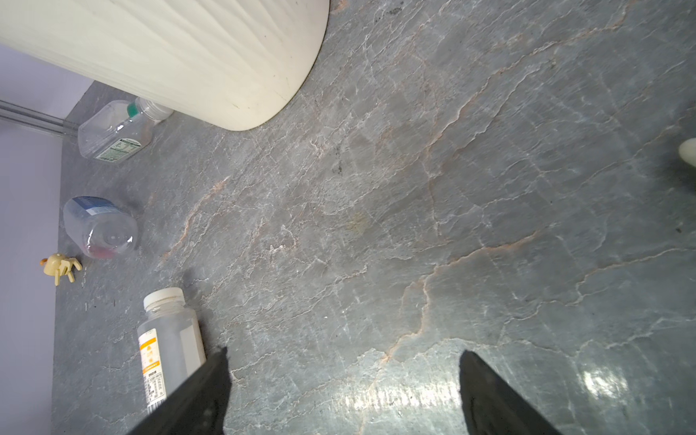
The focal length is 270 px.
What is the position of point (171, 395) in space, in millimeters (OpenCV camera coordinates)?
(-48, 45, 72)

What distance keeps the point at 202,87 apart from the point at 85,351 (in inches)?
21.53

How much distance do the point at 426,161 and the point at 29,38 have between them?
0.902 ft

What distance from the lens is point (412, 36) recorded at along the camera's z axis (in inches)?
9.09

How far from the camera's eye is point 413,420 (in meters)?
0.20

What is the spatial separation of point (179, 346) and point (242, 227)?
137mm

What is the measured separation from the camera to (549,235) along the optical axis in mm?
172

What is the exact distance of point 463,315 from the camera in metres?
0.19

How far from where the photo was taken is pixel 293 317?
10.28 inches

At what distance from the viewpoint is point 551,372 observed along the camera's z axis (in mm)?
165

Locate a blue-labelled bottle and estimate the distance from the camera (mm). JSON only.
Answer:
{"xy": [98, 228], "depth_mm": 376}

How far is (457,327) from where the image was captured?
0.630ft

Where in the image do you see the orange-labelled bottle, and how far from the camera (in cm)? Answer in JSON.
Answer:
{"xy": [169, 347], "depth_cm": 28.2}

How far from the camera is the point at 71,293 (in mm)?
541

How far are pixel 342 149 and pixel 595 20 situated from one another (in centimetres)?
19.2

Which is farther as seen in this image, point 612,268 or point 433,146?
point 433,146

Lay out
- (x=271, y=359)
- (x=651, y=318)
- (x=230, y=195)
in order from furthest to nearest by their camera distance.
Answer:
(x=230, y=195)
(x=271, y=359)
(x=651, y=318)

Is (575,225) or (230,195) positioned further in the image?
(230,195)

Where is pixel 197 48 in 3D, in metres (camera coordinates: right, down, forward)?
(-0.115, -0.121, 0.199)
